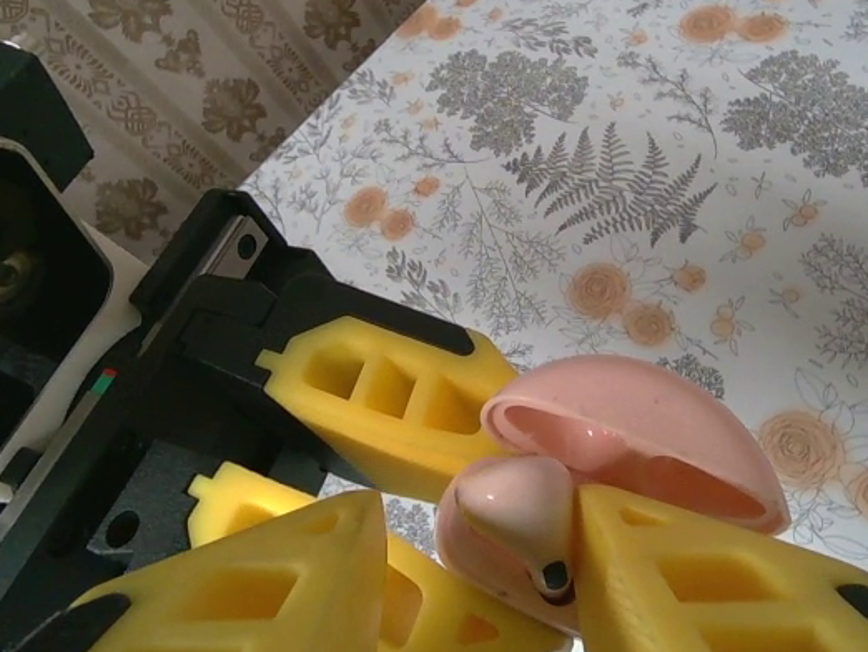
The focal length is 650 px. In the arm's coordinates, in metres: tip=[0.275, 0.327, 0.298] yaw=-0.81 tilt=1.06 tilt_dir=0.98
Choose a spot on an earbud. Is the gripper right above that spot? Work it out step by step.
Earbud: at (519, 513)
Going straight down, the gripper lands at: (478, 518)
Offset right in the image ≈ 0.009 m
Offset up in the image ≈ -0.002 m
Image right, in the arm's axes = (cos(yaw), sin(yaw)) = (cos(-0.81), sin(-0.81)) = (0.689, -0.724)
Image up, in the arm's axes = (-sin(yaw), cos(yaw)) = (0.724, 0.689)
Move = offset right × image right + offset up × image up = 0.009 × (0.689, -0.724) + (-0.002) × (0.724, 0.689) = (0.005, -0.008) m
Goal = tip + move = (0.275, 0.327) + (0.005, -0.008) = (0.280, 0.319) m
Length of the move = √(0.005² + (-0.008)²) = 0.009 m
Lined up (within 0.02 m)? 0.009 < 0.02, so yes
